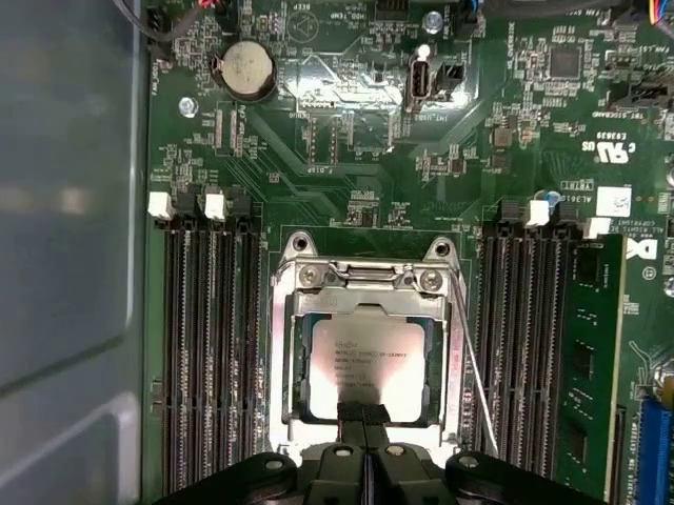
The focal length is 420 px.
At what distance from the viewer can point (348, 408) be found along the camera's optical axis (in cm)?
15.0

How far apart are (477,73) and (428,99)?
22 millimetres

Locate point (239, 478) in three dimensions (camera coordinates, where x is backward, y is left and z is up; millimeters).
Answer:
(-98, 23, -52)

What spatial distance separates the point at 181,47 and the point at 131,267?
89 mm

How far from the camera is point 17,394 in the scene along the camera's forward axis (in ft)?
0.350

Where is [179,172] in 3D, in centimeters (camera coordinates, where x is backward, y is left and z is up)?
(-16.5, 6.3, 3.4)

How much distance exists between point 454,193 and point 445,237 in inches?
0.70

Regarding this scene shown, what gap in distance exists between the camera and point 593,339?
5.61 inches

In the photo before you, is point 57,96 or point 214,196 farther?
point 214,196

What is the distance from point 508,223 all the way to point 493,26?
0.258 ft

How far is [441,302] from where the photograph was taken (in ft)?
0.521

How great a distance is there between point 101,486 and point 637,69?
25.9 cm

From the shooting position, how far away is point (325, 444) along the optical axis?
0.386ft

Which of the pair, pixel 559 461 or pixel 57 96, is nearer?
pixel 57 96

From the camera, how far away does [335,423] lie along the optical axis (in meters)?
0.158

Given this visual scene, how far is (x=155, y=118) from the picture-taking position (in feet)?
0.540

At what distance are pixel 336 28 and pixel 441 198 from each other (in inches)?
3.07

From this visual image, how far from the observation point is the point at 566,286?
0.519 ft

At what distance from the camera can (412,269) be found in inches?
6.27

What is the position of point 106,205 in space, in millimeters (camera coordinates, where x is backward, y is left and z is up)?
(-145, 81, 18)

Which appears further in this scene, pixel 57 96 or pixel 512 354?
pixel 512 354
